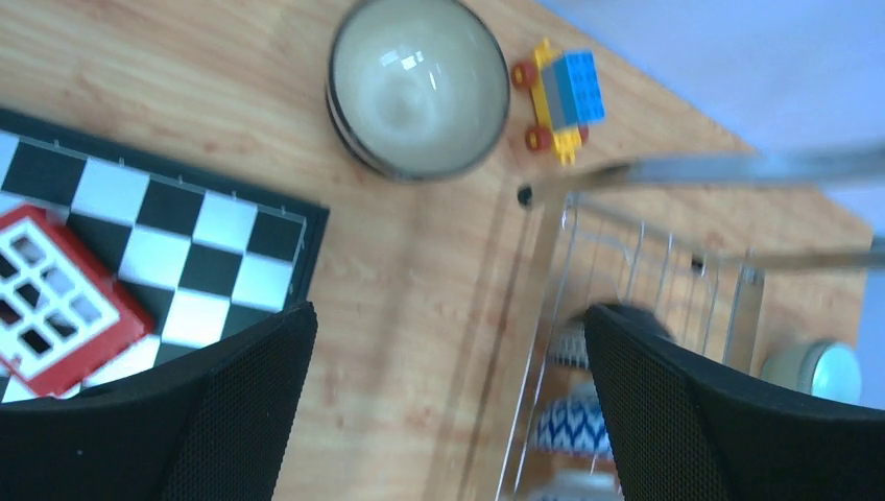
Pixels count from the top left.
**Is the pointing axis of your fingers within 3.8 centimetres of the bowl located at (419,80)?**
nope

**What's the along-axis gap between the gripper tips and the chequered board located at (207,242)?**
12.6 centimetres

**What distance along the pointing axis separates the jaws from the bowl located at (419,80)?**
25.1 centimetres

**How far must the arm move sideways so the gripper is aligned with the chequered board?**
left: 17.5 centimetres

